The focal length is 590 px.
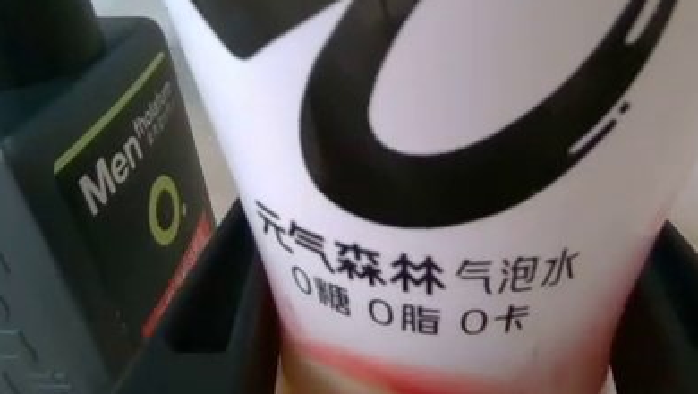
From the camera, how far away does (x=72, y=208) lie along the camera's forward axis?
0.110m

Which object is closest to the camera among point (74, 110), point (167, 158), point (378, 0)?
point (378, 0)

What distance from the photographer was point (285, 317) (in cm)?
8.8

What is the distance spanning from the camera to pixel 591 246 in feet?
0.220

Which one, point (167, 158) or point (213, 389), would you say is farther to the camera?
point (167, 158)

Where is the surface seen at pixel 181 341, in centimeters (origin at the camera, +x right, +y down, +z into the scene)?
(-2.4, 2.1, 8.5)

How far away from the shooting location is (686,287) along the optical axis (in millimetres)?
87

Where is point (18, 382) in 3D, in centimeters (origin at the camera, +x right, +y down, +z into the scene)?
(-7.1, 4.0, 13.2)

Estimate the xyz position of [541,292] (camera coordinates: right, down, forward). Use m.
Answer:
(0.024, 0.012, 0.070)

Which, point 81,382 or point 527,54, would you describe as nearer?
point 527,54

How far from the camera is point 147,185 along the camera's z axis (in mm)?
133

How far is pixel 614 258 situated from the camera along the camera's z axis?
7.1 cm

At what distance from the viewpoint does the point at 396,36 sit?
0.169 feet

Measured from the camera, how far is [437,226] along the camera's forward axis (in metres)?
0.063

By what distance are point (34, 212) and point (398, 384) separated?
2.69 inches

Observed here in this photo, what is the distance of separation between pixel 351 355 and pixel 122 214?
0.220 ft

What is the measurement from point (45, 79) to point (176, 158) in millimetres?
38

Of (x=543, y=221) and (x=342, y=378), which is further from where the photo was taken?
(x=342, y=378)

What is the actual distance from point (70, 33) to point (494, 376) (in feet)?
0.318

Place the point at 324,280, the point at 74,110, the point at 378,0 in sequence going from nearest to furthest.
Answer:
the point at 378,0, the point at 324,280, the point at 74,110

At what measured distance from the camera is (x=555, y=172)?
0.059 meters
